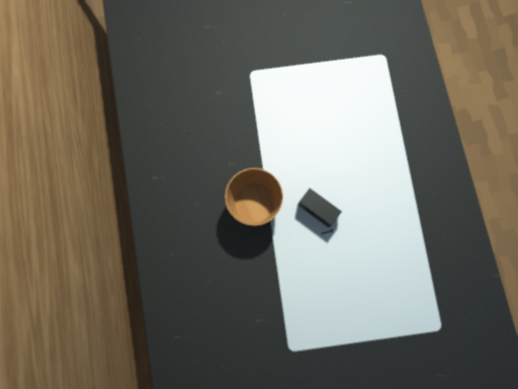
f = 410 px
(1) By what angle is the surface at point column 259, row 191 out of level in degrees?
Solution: 0 degrees
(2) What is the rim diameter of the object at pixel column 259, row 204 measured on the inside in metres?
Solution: 0.122m
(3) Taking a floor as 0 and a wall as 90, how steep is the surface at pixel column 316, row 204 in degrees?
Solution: 0 degrees
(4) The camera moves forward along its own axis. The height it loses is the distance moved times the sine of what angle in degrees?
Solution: 79 degrees
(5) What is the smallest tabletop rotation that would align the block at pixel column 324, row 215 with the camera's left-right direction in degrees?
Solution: 37 degrees
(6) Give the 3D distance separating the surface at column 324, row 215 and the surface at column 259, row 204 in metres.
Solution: 0.155m
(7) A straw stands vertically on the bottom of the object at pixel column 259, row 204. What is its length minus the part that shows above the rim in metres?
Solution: 0.082m
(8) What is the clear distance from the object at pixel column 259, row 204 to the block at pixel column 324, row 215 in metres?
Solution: 0.043m
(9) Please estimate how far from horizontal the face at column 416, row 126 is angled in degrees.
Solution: 0 degrees
